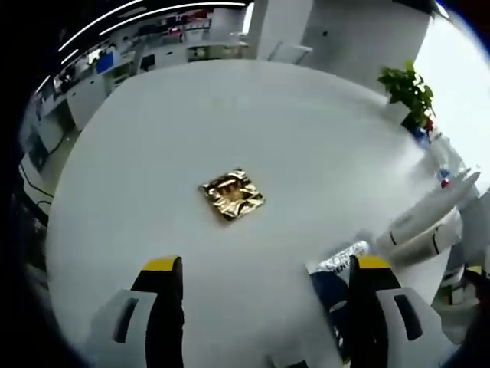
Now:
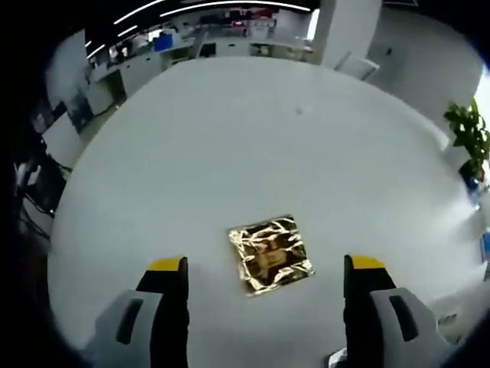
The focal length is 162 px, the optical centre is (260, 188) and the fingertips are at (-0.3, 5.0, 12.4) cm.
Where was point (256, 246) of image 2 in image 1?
[220, 191]
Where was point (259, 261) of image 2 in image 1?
[225, 200]
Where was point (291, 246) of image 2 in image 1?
[244, 187]
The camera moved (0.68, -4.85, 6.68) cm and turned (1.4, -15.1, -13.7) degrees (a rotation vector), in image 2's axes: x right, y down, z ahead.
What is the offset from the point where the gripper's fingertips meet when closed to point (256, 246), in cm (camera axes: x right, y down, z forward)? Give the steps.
In image 1: (220, 191)
Lens distortion: small
Corrected for the turn = (220, 191) rotated by (-1.4, 15.1, 13.7) degrees = (263, 191)
Parallax in y = 191 - 246 = -55 px
Pixels from centre = 191 - 188 = 3 px
Depth = (focal length * move down - pixels from centre * move ahead) / parallax = (162 * (-4.85) - 3 * 6.68) / (-55) = (-785.7 - 20.04) / (-55) = -805.74 / (-55) = 14.6 cm
Right of the camera ~ -0.4 cm
Down from the camera ~ 5.5 cm
From the fingertips = (right, down, depth) - fingertips = (-0.4, 5.5, 14.6) - (-0.3, 5.0, 12.4) = (-0.1, 0.5, 2.2) cm
Would closing now pinch that exact spot? no
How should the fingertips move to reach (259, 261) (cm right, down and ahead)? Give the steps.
In image 1: (225, 200)
Lens distortion: too large to triangulate
Depth by eye ~ 13.2 cm
Right of the camera ~ -0.1 cm
Down from the camera ~ 6.4 cm
From the fingertips = (right, down, depth) - fingertips = (-0.1, 6.4, 13.2) - (-0.3, 5.0, 12.4) = (0.2, 1.4, 0.8) cm
Would closing now pinch that exact spot? maybe
